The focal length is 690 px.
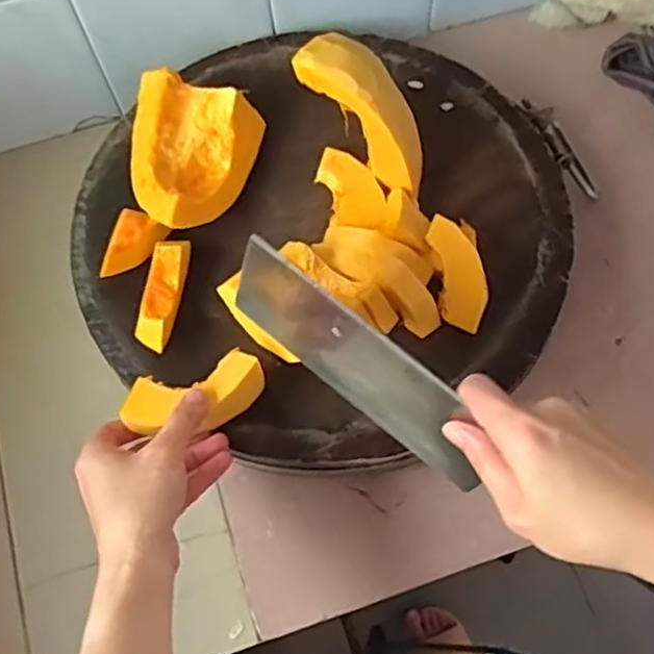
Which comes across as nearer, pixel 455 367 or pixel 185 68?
pixel 455 367

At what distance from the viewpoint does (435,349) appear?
486 mm

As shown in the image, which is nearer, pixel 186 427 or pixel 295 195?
pixel 186 427

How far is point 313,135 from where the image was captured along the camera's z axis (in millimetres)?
552

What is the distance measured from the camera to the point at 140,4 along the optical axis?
0.540m

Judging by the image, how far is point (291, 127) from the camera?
21.90 inches

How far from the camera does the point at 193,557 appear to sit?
497 millimetres

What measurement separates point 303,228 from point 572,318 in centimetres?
22.2

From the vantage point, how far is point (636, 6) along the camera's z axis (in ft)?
2.067

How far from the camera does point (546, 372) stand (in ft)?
1.760

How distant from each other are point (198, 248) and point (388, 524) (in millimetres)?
246

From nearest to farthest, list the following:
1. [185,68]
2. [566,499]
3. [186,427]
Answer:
[566,499] → [186,427] → [185,68]

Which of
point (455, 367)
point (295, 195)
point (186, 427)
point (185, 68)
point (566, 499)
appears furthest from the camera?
point (185, 68)

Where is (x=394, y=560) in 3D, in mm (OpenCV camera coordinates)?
(47, 165, 489)

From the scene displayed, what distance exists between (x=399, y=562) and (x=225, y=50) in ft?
1.438

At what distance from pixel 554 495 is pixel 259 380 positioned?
217 millimetres

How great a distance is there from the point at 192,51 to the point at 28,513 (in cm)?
39.7

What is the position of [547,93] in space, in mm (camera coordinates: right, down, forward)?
(201, -213, 631)

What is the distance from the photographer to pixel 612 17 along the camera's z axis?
2.118ft

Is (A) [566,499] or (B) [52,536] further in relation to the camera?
(B) [52,536]

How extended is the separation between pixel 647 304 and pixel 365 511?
274mm

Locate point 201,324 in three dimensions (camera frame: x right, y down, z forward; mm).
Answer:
(-91, -2, 502)

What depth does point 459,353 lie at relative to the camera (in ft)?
1.586
